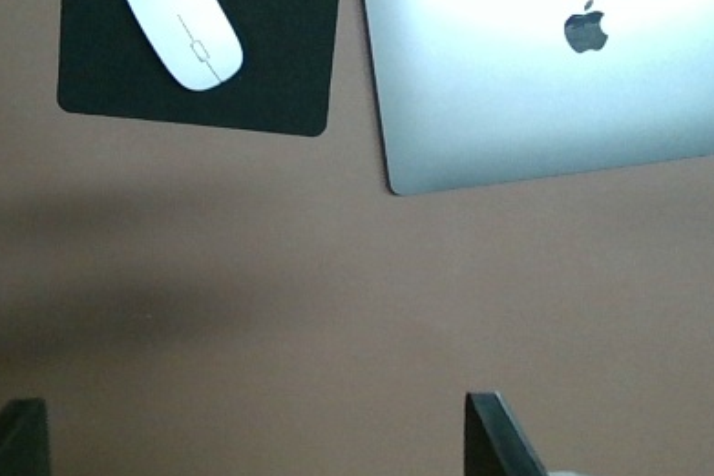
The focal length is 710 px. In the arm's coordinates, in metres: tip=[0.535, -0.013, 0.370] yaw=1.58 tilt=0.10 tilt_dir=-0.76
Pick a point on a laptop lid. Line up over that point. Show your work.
Laptop lid: at (594, 19)
Spot straight below the gripper: (326, 147)
Error right in the picture ≈ 0.193 m
Error up in the picture ≈ 0.093 m
Picture right, in the arm's axes = (cos(yaw), sin(yaw)) = (cos(1.58), sin(1.58)) = (-0.009, 1.000)
Picture up, in the arm's axes = (-sin(yaw), cos(yaw)) = (-1.000, -0.009)
Move = error right × picture right + error up × picture up = 0.193 × (-0.009, 1.000) + 0.093 × (-1.000, -0.009) = (-0.095, 0.192) m
New position = tip + move = (0.535, -0.013) + (-0.095, 0.192) = (0.440, 0.179) m
Distance to move = √((-0.095)² + 0.192²) = 0.214 m
Lined up before the move (within 0.02 m)? 0.214 ≥ 0.02, so no
